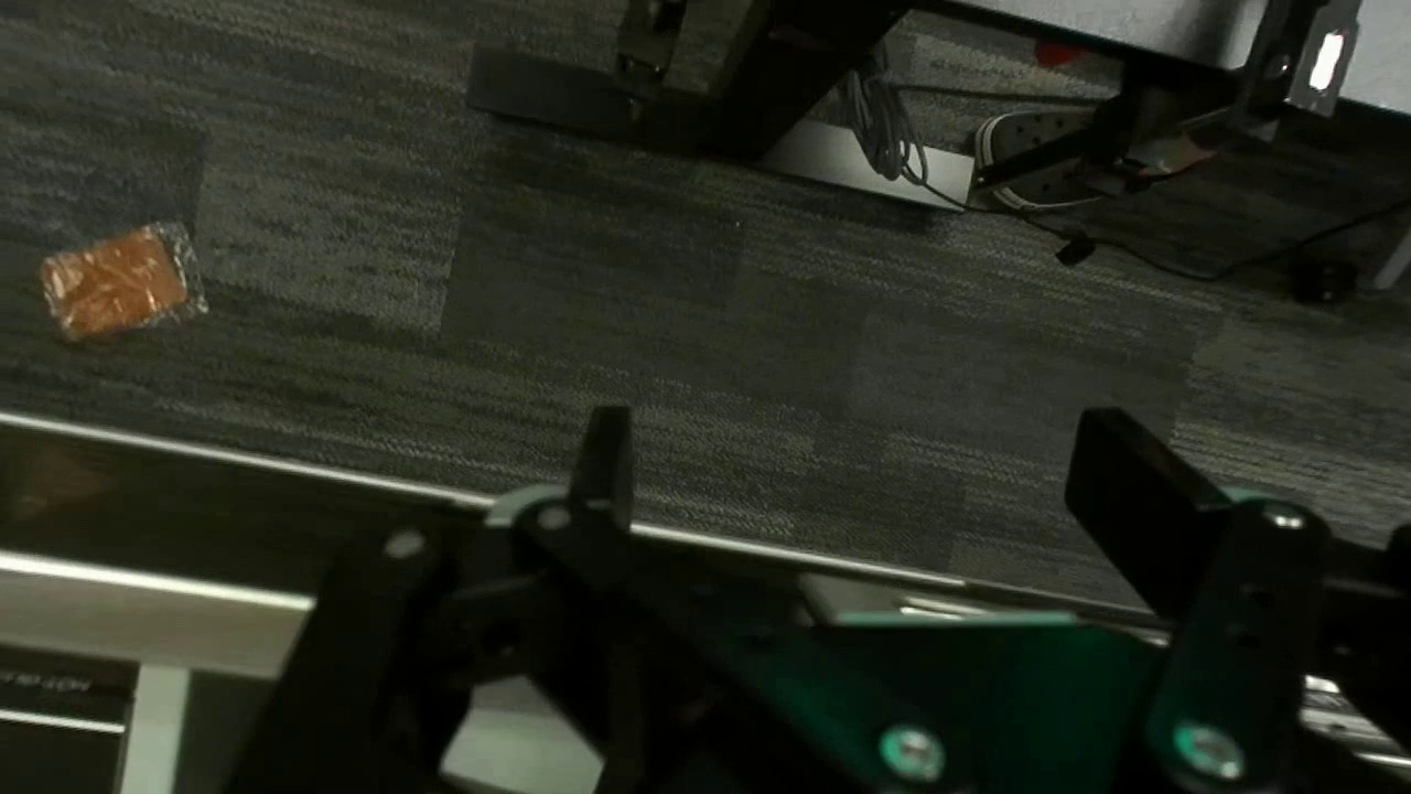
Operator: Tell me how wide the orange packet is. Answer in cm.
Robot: Around 12.7 cm across.
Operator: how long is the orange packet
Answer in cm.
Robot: About 20.3 cm, I think.
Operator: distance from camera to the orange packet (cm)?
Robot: It's about 111.3 cm away.
